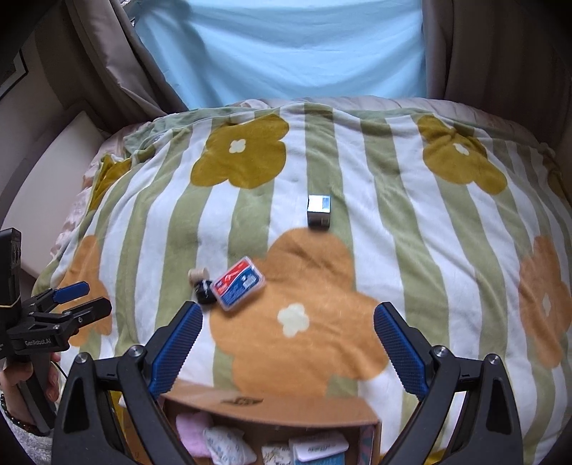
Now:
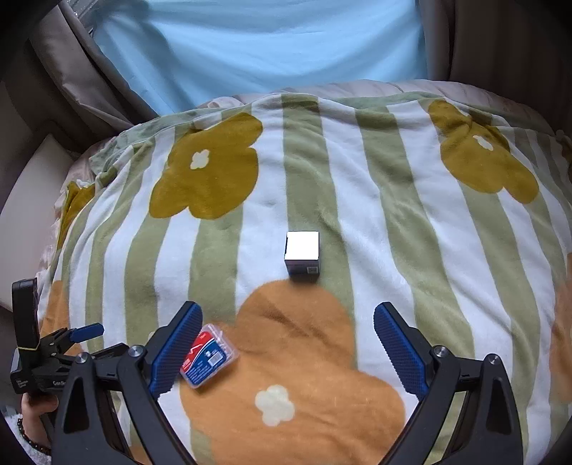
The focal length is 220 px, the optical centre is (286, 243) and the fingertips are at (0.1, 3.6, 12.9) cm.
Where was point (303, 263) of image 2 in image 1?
[319, 214]
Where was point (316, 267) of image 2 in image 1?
[327, 219]
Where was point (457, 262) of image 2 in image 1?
[429, 227]
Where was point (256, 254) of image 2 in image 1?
[284, 211]
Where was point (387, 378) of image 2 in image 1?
[378, 297]
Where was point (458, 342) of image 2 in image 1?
[430, 275]
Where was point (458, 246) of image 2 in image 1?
[430, 217]
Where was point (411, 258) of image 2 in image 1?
[394, 222]
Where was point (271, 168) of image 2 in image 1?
[296, 156]
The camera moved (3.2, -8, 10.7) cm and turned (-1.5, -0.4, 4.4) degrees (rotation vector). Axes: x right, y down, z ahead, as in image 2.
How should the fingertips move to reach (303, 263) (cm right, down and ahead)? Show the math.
Match in image 1: (319, 214)
Lens distortion: small
Without the rotation = (319, 214) rotated by (1.5, 0.4, -4.4) degrees = (318, 206)
Shift in y = 206 - 263 = -57 px
Pixels from centre = 206 - 243 = -37 px
Depth = (focal length * move down - pixels from centre * move ahead) / shift = (220 * (-8) - (-37) * 10.7) / (-57) = (-1760 - (-395.9)) / (-57) = -1364.1 / (-57) = 23.9 cm
Right of the camera = (x - centre x) * depth / focal length = (303 - 286) * 23.9 / 220 = 1.8 cm
Down from the camera = (y - centre y) * depth / focal length = (263 - 243) * 23.9 / 220 = 2.2 cm
From the fingertips = (right, down, depth) - fingertips = (1.8, 2.2, 23.9) - (0.1, 3.6, 12.9) = (1.7, -1.4, 11.0) cm
Between the fingers? no
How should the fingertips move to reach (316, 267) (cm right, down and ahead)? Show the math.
Match in image 1: (327, 219)
Lens distortion: small
Without the rotation = (327, 219) rotated by (1.5, 0.4, -4.4) degrees = (327, 210)
Shift in y = 210 - 267 = -57 px
Pixels from centre = 210 - 243 = -33 px
Depth = (focal length * move down - pixels from centre * move ahead) / shift = (220 * (-8) - (-33) * 10.7) / (-57) = (-1760 - (-353.1)) / (-57) = -1406.9 / (-57) = 24.7 cm
Right of the camera = (x - centre x) * depth / focal length = (316 - 286) * 24.7 / 220 = 3.4 cm
Down from the camera = (y - centre y) * depth / focal length = (267 - 243) * 24.7 / 220 = 2.7 cm
From the fingertips = (right, down, depth) - fingertips = (3.4, 2.7, 24.7) - (0.1, 3.6, 12.9) = (3.3, -0.9, 11.8) cm
Between the fingers? no
